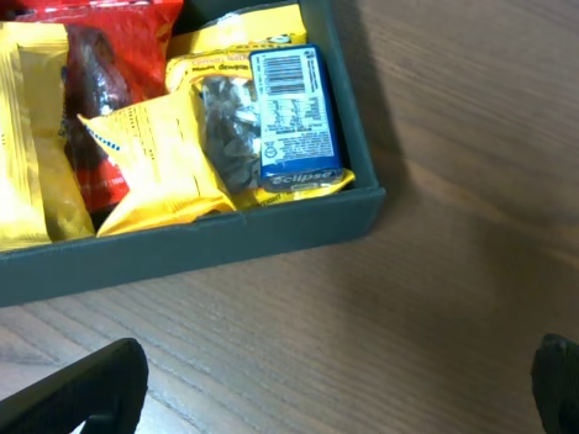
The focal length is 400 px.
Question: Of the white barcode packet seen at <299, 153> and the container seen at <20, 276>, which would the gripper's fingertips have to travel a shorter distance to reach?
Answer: the white barcode packet

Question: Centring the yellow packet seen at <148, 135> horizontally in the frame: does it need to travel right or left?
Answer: right

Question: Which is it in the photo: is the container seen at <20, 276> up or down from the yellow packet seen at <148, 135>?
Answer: down

